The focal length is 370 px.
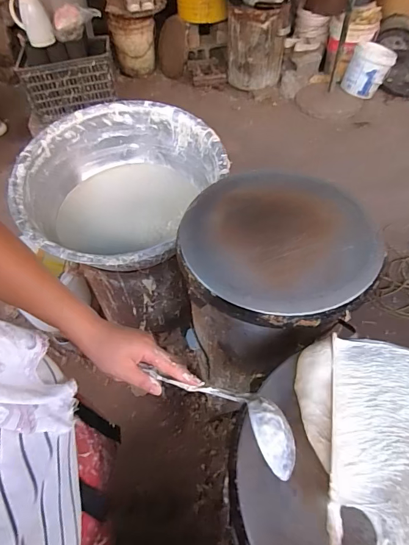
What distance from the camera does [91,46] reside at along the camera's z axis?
1976 millimetres

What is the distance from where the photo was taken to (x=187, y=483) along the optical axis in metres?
1.172

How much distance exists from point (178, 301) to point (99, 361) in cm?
75.1

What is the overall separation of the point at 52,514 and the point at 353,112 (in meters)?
2.616

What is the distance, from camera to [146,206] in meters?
1.102

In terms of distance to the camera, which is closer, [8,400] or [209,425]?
[8,400]

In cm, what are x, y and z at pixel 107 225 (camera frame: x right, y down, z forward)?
(-28.2, -13.8, 108.3)

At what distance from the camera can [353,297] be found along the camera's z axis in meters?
0.603

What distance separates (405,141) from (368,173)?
0.455 meters

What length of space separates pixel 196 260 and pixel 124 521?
0.924 metres

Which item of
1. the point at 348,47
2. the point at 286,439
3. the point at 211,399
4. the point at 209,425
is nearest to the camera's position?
the point at 286,439

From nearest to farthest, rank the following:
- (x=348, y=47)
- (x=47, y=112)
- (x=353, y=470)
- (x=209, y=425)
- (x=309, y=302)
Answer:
(x=353, y=470) → (x=309, y=302) → (x=209, y=425) → (x=47, y=112) → (x=348, y=47)

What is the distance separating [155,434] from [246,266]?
2.889 feet

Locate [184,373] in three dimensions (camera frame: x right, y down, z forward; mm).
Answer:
(-23, 116, 425)

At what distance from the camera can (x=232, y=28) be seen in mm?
2302

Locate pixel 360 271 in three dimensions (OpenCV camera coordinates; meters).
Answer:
(0.267, -0.002, 0.635)

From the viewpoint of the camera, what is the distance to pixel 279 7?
214.8 cm

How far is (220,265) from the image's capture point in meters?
0.661

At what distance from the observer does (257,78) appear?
2.527 metres

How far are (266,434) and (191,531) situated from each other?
0.906 m

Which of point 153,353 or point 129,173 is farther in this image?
point 129,173

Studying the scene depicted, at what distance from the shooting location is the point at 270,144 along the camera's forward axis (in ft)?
7.962

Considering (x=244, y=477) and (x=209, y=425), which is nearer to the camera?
(x=244, y=477)
